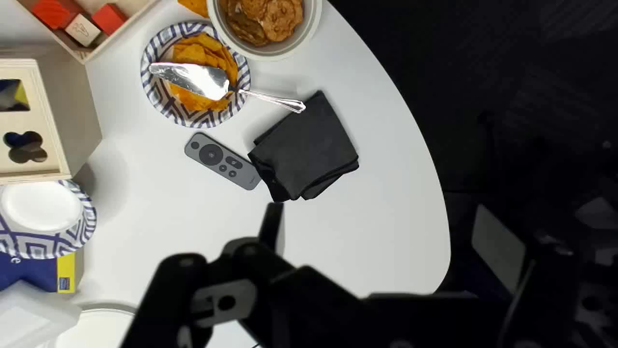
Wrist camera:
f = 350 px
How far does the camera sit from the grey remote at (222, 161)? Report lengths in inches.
Maybe 24.0 in.
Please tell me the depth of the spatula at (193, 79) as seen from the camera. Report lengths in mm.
It's roughly 527 mm from the lens.
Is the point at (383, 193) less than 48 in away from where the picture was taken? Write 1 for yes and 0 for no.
1
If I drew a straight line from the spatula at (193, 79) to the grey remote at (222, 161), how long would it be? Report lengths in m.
About 0.145 m.
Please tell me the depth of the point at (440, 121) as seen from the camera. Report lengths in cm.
The point at (440, 121) sits about 153.9 cm away.
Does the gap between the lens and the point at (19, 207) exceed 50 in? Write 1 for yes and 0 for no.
0
